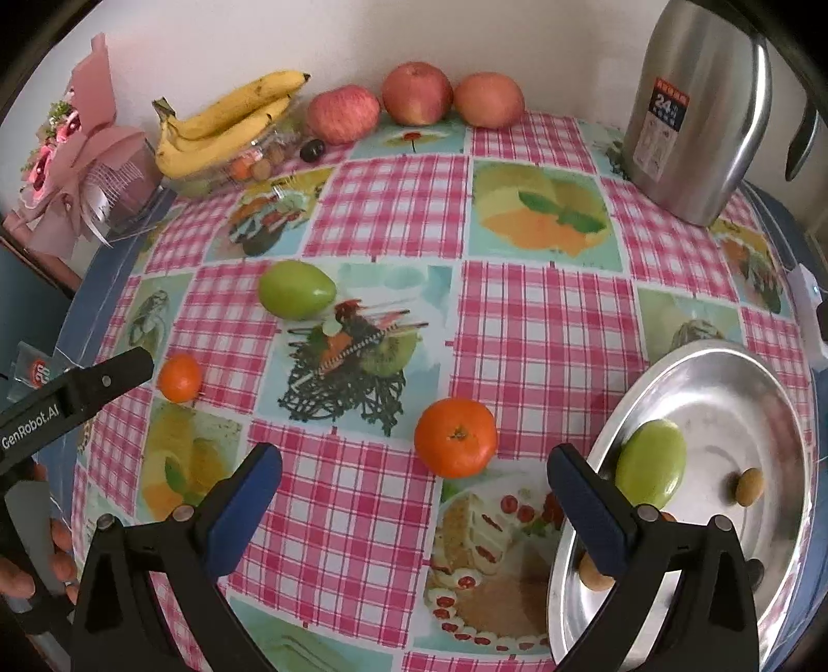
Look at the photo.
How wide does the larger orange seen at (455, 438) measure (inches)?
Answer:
About 1.5 in.
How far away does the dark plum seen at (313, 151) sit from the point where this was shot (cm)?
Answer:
About 26.7 cm.
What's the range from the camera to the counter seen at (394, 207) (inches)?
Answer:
About 9.0 in.
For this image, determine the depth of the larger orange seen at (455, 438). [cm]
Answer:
About 13.3 cm.
